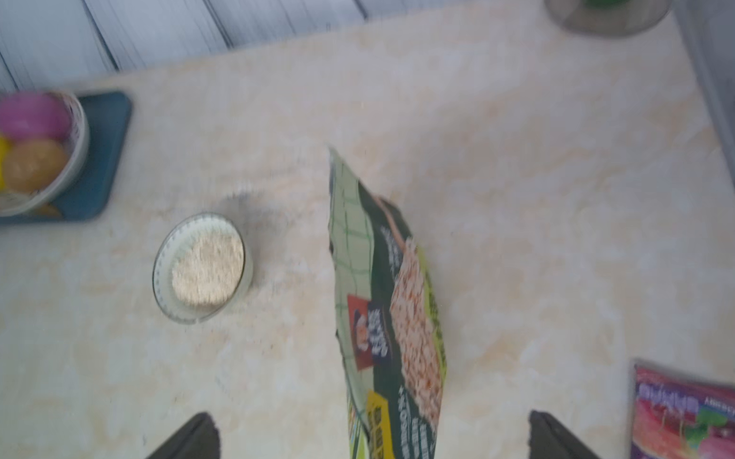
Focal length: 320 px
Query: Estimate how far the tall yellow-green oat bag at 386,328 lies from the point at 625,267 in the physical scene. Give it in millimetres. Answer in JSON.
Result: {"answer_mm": 287}
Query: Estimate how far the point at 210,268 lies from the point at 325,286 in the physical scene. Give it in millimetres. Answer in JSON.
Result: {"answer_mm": 137}
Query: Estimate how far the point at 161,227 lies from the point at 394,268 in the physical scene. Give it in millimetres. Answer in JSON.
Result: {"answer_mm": 405}
